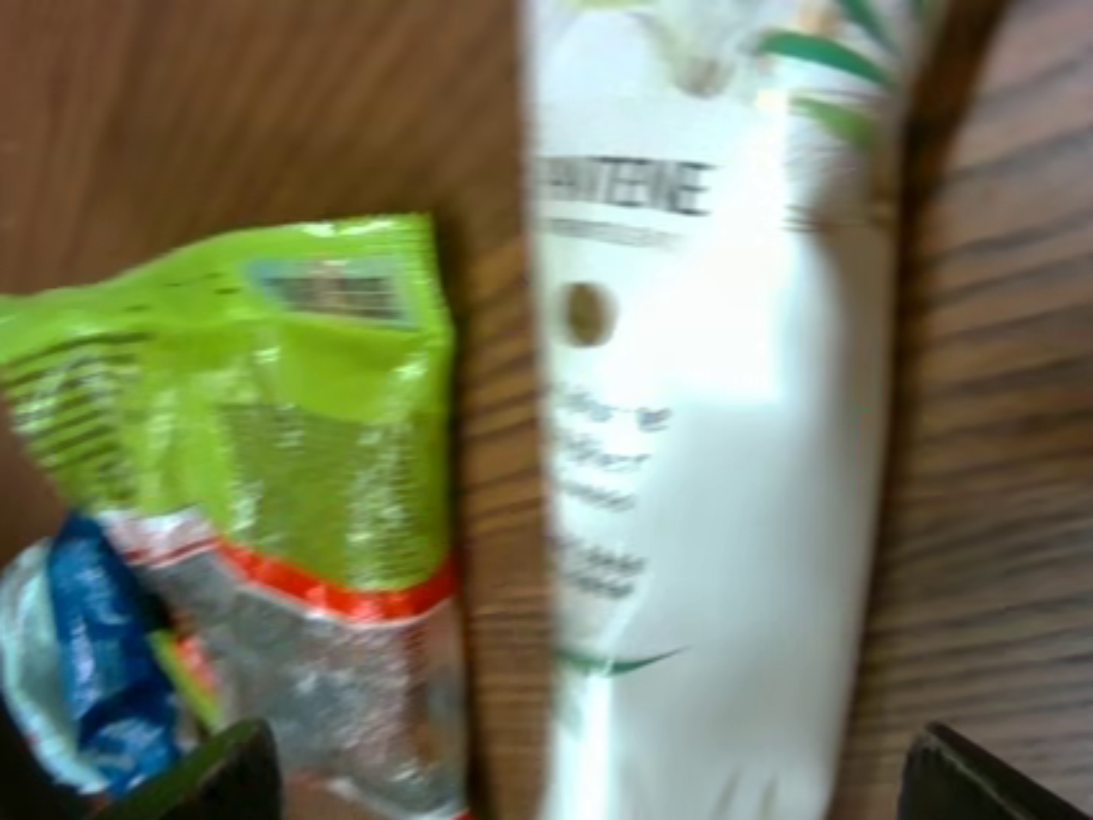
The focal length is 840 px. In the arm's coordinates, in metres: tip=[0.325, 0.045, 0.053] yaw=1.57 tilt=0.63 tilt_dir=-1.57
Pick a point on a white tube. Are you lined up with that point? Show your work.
White tube: at (710, 465)
Where the gripper would land, going straight down: (730, 619)
Gap right in the picture ≈ -0.005 m
Gap up in the picture ≈ 0.024 m
Picture right, in the arm's axes = (cos(yaw), sin(yaw)) = (cos(1.57), sin(1.57)) = (0.001, 1.000)
Picture up, in the arm's axes = (-sin(yaw), cos(yaw)) = (-1.000, 0.001)
Move = gap right * picture right + gap up * picture up = -0.005 * (0.001, 1.000) + 0.024 * (-1.000, 0.001) = (-0.024, -0.005) m
Goal = tip + move = (0.325, 0.045) + (-0.024, -0.005) = (0.301, 0.040) m
Distance to move = sqrt((-0.024)^2 + (-0.005)^2) = 0.025 m
Lined up (within 0.02 m)? 0.025 >= 0.02, so no
